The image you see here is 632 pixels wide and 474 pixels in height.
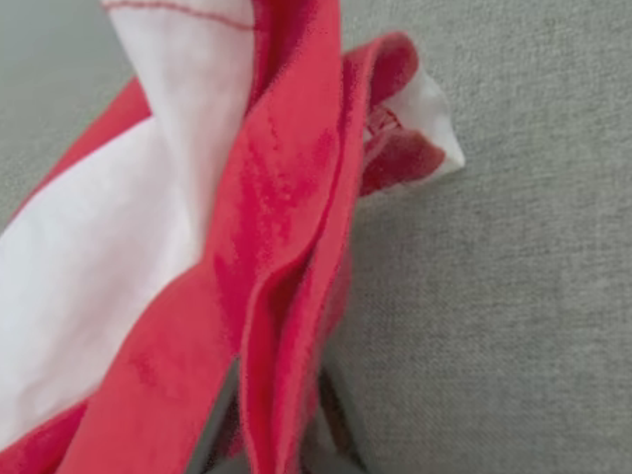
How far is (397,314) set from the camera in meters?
0.16

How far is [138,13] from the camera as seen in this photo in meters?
0.10

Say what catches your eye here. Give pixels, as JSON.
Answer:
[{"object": "red cloth", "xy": [161, 307]}]

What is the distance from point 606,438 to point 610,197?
5.3 centimetres

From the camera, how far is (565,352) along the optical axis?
0.14m

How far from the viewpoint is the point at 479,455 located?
133 mm

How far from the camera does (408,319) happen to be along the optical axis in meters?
0.16

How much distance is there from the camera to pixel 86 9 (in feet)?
2.00

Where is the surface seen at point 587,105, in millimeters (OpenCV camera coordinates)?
(64, -31, 169)

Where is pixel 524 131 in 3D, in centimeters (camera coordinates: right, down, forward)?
(5.1, -2.6, 17.3)

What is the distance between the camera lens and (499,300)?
14.9 cm

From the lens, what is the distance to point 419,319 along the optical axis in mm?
156
